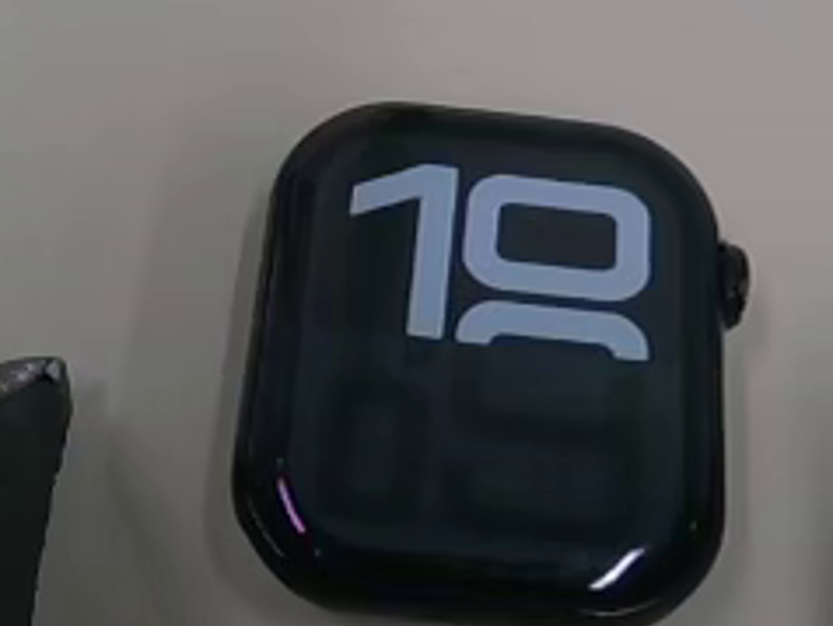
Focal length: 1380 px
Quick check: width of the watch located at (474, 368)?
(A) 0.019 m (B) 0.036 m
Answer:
B
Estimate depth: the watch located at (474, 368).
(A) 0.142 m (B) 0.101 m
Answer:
B
